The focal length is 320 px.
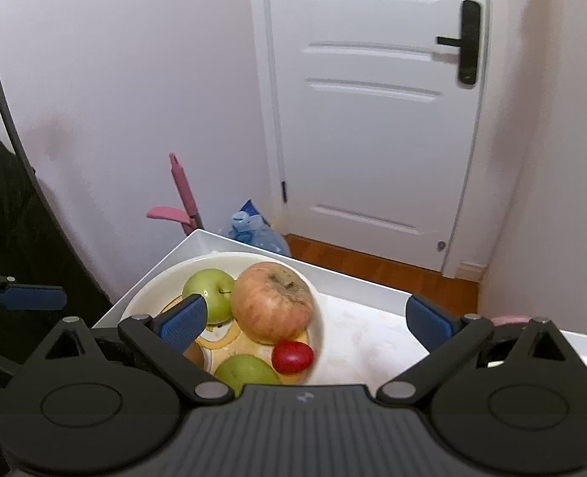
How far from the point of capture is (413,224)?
4.078 feet

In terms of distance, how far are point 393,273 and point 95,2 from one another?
1457 millimetres

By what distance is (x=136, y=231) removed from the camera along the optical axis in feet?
2.74

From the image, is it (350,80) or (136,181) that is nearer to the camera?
(136,181)

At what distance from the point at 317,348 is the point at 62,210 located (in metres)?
0.68

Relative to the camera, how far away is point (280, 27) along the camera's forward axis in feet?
3.22

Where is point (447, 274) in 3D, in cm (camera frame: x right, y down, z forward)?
(68.5, 16.5, 130.2)

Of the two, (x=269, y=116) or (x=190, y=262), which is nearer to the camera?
(x=190, y=262)

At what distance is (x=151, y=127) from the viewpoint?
2.559ft

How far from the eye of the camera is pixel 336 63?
98.5cm

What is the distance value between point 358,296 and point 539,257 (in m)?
0.61

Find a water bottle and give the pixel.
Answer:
(253, 233)

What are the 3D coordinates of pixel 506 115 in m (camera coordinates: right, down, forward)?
(0.686, -0.391, 0.800)

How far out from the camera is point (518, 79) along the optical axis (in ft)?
2.33

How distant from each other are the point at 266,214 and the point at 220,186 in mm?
378

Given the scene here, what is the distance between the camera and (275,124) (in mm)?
1249

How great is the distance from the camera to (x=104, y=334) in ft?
0.26

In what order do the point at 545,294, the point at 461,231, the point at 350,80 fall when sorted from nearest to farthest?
the point at 545,294, the point at 350,80, the point at 461,231

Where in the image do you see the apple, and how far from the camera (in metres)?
[272, 301], 0.247 metres
